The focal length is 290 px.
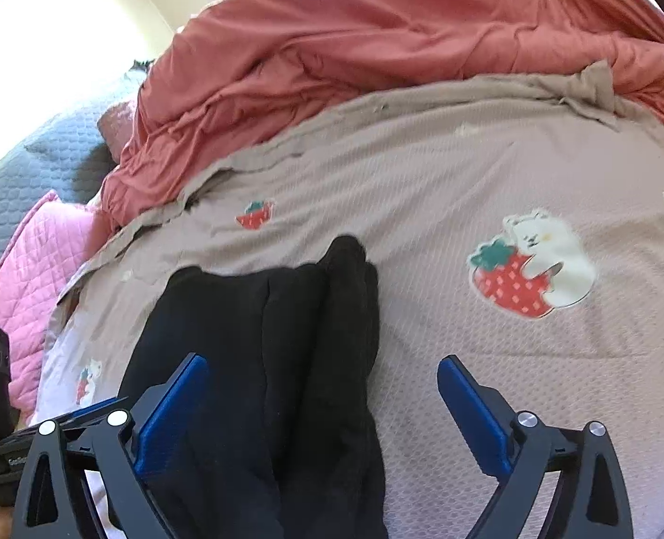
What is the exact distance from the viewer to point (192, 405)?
0.302ft

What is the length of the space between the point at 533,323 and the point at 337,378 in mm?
124

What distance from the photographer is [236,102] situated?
1.424 ft

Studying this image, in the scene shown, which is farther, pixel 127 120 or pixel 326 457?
pixel 127 120

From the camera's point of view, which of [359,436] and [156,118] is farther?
[156,118]

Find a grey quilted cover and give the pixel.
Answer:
[19,166]

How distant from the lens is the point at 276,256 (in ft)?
0.954

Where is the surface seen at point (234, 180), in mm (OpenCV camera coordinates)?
(-158, -147, 440)

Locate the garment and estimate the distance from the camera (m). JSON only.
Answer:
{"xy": [278, 345], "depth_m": 0.157}

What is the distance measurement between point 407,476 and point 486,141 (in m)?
0.326

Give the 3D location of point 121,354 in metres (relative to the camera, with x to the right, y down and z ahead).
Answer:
(-0.290, 0.115, 0.310)

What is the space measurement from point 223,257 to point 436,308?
0.246 m

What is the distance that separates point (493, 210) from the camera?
0.211m

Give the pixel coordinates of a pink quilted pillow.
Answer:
(33, 260)

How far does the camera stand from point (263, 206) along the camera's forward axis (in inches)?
13.81

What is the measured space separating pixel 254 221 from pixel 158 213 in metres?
0.308

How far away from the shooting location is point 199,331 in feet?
0.626

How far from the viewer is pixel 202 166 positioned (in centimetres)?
48.2

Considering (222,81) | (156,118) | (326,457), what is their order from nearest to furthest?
1. (326,457)
2. (222,81)
3. (156,118)

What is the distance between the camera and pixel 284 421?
4.96 inches
